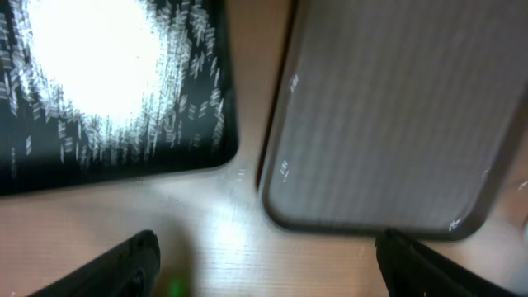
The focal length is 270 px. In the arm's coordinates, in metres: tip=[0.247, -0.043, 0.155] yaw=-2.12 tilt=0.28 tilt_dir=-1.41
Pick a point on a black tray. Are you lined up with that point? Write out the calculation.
Black tray: pixel (54, 166)
Spot straight below the gripper: (228, 139)
Gap right in the image ≈ -0.147 m
Gap up in the image ≈ -0.020 m
Image right, in the arm's axes = (cos(yaw), sin(yaw)) = (cos(-2.12), sin(-2.12)) = (-0.522, -0.853)
Image up, in the arm's axes = (-sin(yaw), cos(yaw)) = (0.853, -0.522)
Move = gap right × image right + gap up × image up = -0.147 × (-0.522, -0.853) + (-0.020) × (0.853, -0.522) = (0.060, 0.136) m
Goal = tip + move = (0.247, -0.043) + (0.060, 0.136) = (0.307, 0.093) m
Length of the move = √(0.060² + 0.136²) = 0.149 m
Lined up (within 0.02 m)? 0.149 ≥ 0.02, so no
